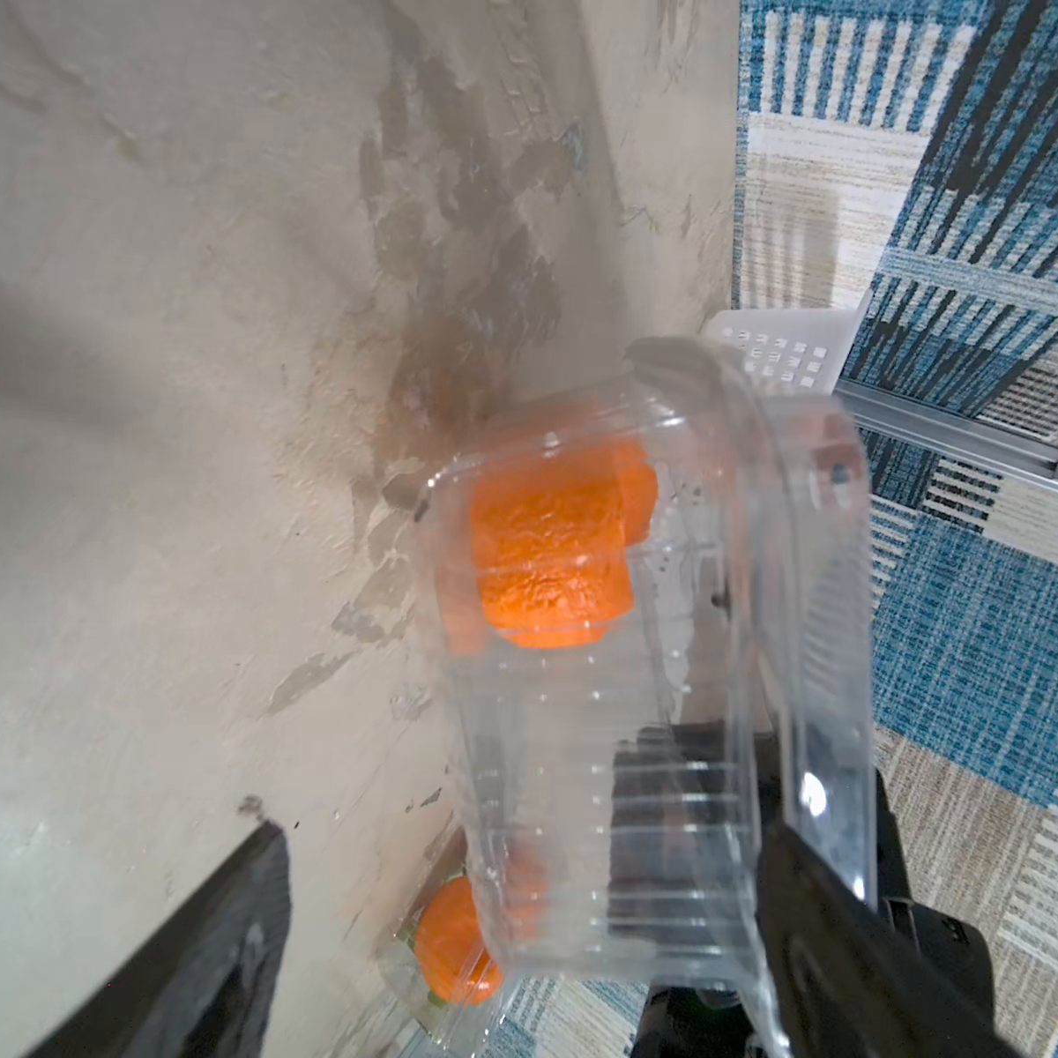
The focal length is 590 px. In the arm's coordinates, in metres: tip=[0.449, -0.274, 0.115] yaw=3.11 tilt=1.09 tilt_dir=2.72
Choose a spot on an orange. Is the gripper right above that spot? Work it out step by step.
Orange: at (458, 967)
Spot straight below the gripper: (156, 607)
Gap right in the picture ≈ 0.006 m
Gap up in the picture ≈ -0.333 m
Picture right, in the arm's axes = (cos(yaw), sin(yaw)) = (cos(3.11), sin(3.11)) = (-1.000, 0.032)
Picture up, in the arm's axes = (-sin(yaw), cos(yaw)) = (-0.032, -1.000)
Move = gap right × picture right + gap up × picture up = 0.006 × (-1.000, 0.032) + (-0.333) × (-0.032, -1.000) = (0.005, 0.333) m
Goal = tip + move = (0.449, -0.274) + (0.005, 0.333) = (0.454, 0.059) m
Length of the move = √(0.005² + 0.333²) = 0.333 m
Lined up (within 0.02 m)? 0.333 ≥ 0.02, so no
